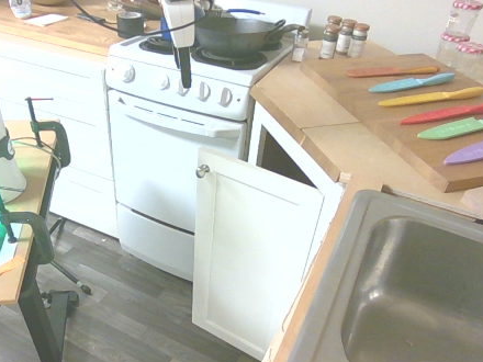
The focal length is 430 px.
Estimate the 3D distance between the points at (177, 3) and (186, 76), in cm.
15.2
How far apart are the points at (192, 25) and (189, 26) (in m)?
0.006
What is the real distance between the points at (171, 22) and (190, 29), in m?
0.04
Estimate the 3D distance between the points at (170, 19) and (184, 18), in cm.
2.5
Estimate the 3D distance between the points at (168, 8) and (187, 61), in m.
0.12
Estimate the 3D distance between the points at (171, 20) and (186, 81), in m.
0.15
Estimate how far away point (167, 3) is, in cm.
74.4
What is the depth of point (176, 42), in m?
0.77
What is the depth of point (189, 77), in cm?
87.0
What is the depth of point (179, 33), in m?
0.76
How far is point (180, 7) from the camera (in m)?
0.74
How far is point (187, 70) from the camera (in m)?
0.86
